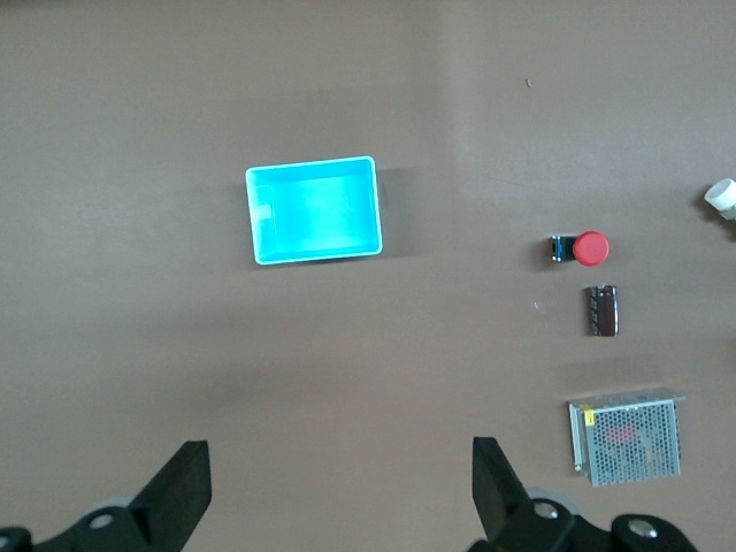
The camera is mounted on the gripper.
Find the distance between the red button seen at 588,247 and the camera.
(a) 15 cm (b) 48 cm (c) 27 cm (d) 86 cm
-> b
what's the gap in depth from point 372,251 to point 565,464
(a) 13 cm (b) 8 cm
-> b
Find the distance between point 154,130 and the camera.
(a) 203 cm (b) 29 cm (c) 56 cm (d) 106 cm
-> c
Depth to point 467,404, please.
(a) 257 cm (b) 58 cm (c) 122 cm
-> b
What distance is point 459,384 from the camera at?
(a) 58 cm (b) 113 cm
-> a
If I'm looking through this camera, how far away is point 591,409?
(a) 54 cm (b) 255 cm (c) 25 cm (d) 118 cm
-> a
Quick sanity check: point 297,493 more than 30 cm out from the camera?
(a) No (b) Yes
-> b
